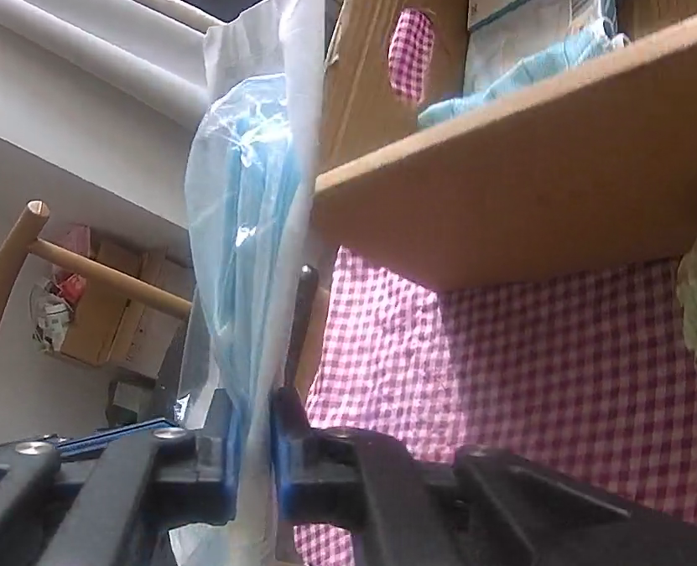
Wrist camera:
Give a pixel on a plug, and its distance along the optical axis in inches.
I can't see the plug here.
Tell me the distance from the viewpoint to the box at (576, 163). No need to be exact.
Close to 8 inches.
